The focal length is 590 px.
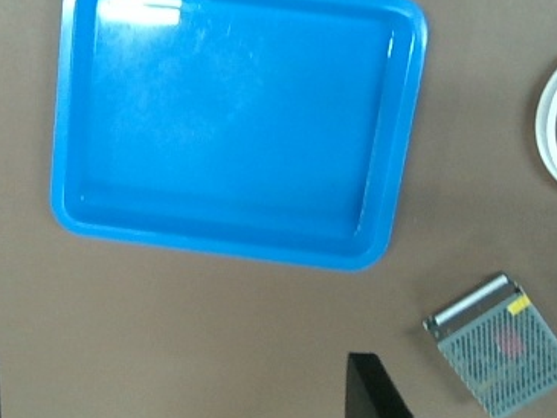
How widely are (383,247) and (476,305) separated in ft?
0.382

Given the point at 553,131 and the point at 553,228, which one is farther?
the point at 553,228

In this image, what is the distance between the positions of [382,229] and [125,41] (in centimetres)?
30.9

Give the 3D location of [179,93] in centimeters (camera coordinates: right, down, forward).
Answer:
(-9.7, -11.3, 56.7)

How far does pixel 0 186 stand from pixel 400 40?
0.422 metres

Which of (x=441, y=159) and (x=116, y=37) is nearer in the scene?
(x=116, y=37)

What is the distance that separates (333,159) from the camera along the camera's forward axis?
0.597 m

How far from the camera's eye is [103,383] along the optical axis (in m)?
0.654

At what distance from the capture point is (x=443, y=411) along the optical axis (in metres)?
0.689

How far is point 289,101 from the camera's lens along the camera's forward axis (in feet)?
1.895

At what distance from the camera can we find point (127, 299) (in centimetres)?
62.7

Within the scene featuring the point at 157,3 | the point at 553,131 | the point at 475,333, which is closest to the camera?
the point at 157,3

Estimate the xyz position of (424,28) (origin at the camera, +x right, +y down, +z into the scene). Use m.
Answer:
(0.132, -0.164, 0.542)

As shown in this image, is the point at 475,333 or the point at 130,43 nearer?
the point at 130,43

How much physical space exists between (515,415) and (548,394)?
0.139 feet

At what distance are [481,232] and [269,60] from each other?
10.98 inches

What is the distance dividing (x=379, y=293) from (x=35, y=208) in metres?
0.369

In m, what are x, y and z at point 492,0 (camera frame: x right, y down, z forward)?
(0.200, -0.196, 0.566)

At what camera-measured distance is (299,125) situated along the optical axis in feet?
1.920

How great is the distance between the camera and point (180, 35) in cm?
55.1

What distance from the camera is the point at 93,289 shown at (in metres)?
0.621

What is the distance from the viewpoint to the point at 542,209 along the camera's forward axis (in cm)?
63.0

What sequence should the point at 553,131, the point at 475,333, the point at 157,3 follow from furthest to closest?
1. the point at 475,333
2. the point at 553,131
3. the point at 157,3
